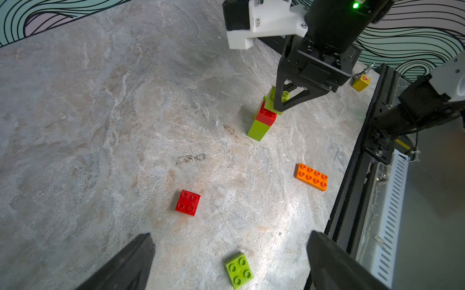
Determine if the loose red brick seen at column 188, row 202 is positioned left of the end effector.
yes

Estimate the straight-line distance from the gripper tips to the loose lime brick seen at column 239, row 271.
19.3 cm

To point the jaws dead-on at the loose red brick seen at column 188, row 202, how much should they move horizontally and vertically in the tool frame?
left by 6.6 cm, down by 10.3 cm

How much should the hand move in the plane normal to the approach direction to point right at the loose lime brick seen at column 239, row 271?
right by 1.4 cm, down by 17.6 cm

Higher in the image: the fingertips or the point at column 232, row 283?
the fingertips

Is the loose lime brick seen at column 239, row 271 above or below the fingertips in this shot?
below

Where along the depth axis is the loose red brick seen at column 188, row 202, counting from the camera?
26.0 cm

